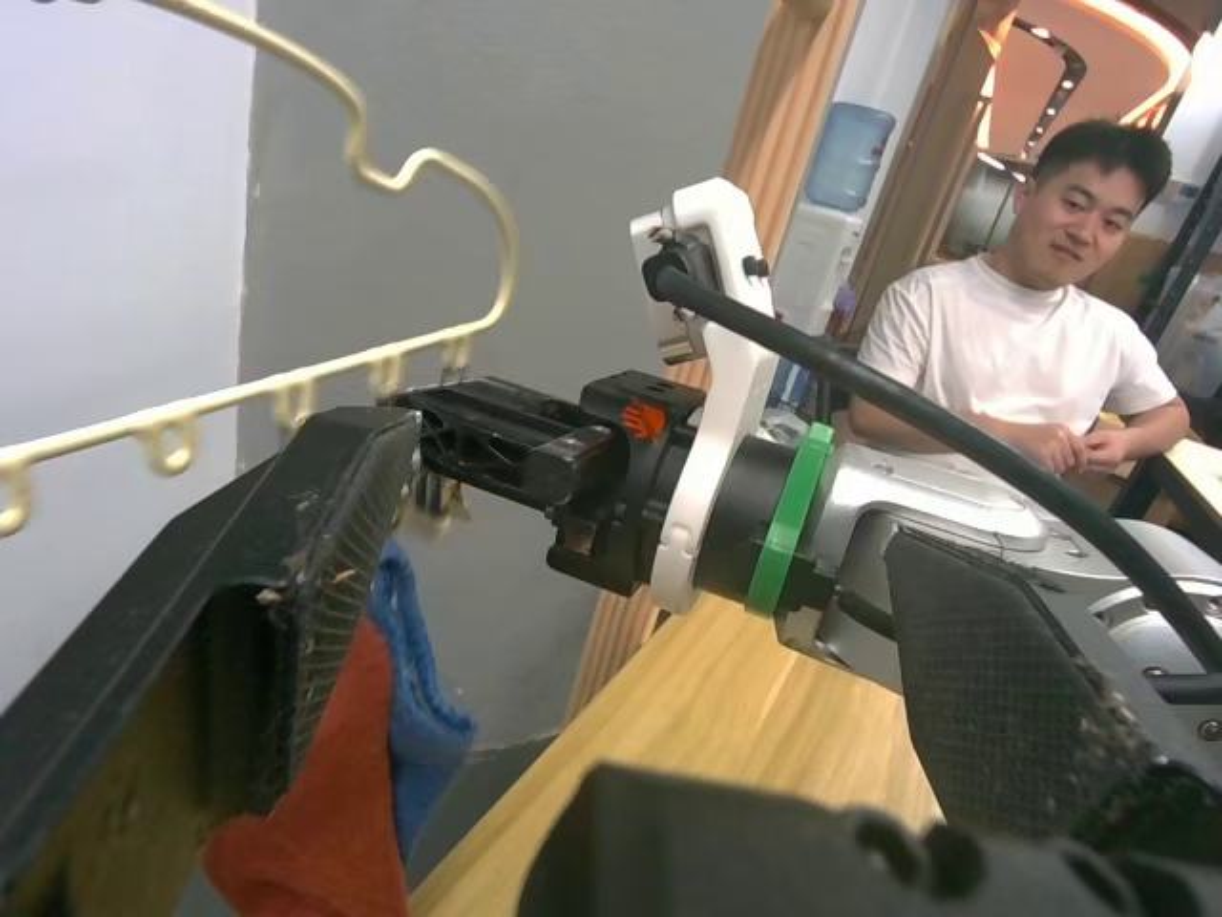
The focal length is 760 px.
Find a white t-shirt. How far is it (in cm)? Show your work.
Location: (999, 348)
Endpoints: (879, 306), (1173, 399)
Apparent span = √((1173 - 879)² + (399 - 306)²) = 308 px
True span ≈ 47.3 cm
Depth = focal length · true span / apparent span = 760 · 47.3 / 308 = 116.7 cm
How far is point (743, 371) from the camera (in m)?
0.20
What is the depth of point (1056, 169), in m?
1.00
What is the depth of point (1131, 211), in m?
0.99
